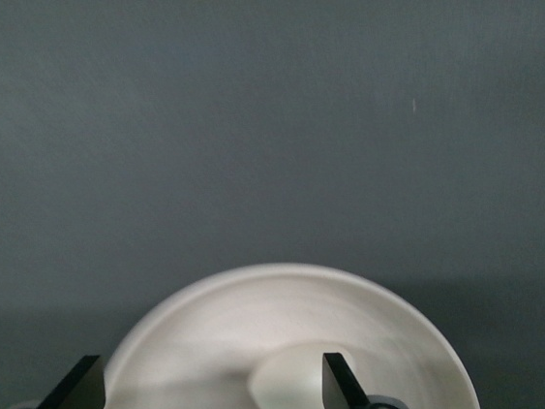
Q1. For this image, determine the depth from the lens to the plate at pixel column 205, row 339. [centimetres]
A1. 20.4 cm

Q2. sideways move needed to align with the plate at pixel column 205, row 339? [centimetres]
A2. Left by 0.7 cm

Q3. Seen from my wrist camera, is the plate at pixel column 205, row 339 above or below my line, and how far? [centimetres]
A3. Up by 0.3 cm

